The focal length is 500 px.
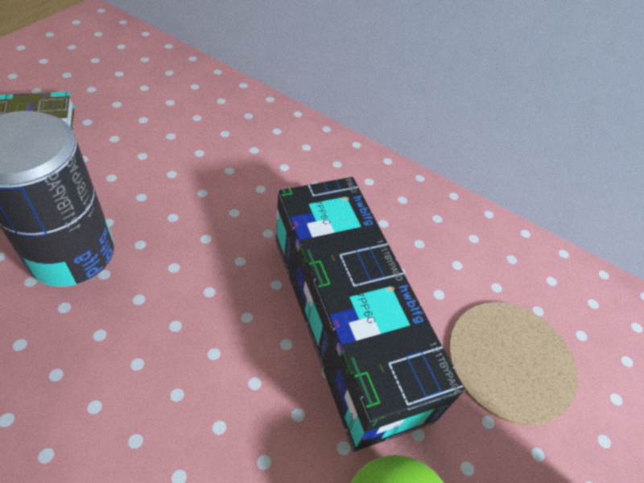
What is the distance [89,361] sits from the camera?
355 millimetres

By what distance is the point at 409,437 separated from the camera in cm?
34.6

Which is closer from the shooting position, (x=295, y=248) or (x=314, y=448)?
(x=314, y=448)

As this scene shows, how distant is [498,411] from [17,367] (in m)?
0.342

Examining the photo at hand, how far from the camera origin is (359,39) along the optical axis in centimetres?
46.4

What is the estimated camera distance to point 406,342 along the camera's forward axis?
1.039 ft

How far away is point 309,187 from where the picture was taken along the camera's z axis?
0.390m

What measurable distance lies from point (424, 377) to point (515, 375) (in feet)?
0.378

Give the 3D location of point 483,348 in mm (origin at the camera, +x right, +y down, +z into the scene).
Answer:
(126, 84, 390)

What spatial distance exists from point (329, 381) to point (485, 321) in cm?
14.1

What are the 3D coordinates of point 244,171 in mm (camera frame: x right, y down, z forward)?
(-76, -68, 485)

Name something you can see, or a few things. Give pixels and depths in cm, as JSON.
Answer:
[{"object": "coaster", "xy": [513, 364], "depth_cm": 38.5}, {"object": "can", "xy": [50, 201], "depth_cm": 31.7}, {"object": "box", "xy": [362, 315], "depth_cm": 32.5}]

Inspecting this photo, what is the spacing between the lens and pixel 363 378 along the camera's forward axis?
0.299 m

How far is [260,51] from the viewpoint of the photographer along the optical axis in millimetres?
544

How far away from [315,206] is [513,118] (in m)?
0.192

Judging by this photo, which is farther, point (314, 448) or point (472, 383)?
point (472, 383)

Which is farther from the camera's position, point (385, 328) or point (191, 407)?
point (191, 407)

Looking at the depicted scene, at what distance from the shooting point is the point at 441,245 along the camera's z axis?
1.491ft
